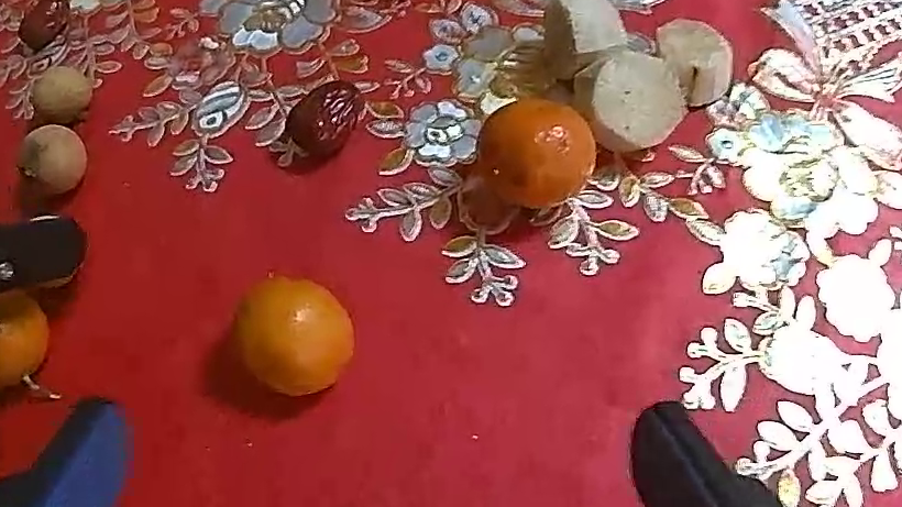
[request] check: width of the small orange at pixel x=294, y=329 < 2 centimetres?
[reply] Nope
